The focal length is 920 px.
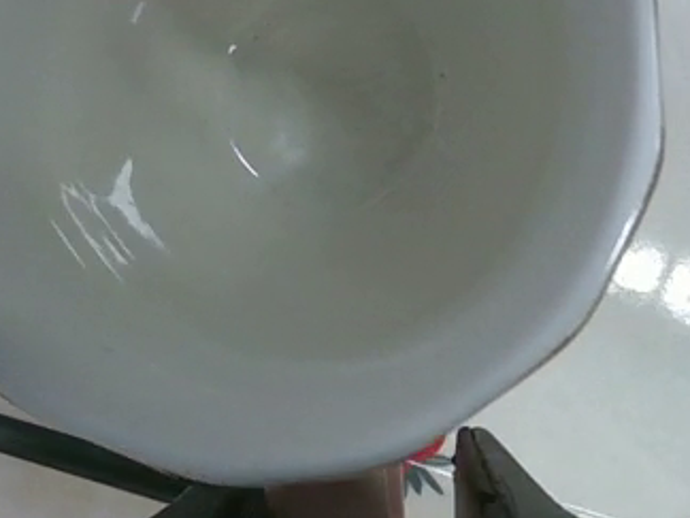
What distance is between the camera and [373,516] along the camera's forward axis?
0.11 m

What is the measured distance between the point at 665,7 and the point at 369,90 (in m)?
0.10

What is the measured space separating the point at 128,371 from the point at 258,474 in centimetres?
1.8

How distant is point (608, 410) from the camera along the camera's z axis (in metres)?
0.21

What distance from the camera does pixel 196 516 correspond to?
0.10 metres

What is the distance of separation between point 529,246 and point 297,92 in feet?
0.14

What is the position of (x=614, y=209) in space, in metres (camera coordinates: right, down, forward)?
(0.026, -0.005, 0.089)

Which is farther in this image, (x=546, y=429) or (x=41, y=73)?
(x=546, y=429)

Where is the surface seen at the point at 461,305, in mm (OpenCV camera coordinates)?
(12, 5, 95)

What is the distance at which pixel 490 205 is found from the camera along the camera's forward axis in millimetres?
103

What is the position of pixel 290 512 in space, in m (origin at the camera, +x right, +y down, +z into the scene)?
(-0.006, 0.030, 0.107)

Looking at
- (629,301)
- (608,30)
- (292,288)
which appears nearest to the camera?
(608,30)

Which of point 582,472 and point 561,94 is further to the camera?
point 582,472

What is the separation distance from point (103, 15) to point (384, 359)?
5.1 centimetres

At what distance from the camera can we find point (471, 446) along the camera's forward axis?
133 millimetres

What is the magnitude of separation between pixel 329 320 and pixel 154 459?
0.03m

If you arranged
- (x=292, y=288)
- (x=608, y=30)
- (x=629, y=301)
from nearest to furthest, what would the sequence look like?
(x=608, y=30) < (x=292, y=288) < (x=629, y=301)

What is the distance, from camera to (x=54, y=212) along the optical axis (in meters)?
0.10

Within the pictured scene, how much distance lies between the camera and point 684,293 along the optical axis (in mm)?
203

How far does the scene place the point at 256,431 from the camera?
9.6cm

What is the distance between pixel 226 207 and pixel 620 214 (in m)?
0.05

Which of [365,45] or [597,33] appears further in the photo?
[365,45]

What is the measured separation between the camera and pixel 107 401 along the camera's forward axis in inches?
3.76
